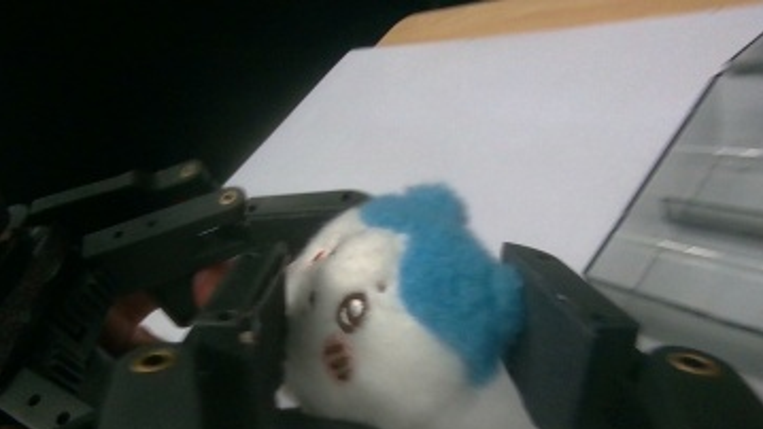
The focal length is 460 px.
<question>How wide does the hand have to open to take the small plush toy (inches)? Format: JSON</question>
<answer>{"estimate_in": 1.9}</answer>
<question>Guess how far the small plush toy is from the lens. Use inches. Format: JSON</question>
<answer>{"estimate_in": 3.4}</answer>
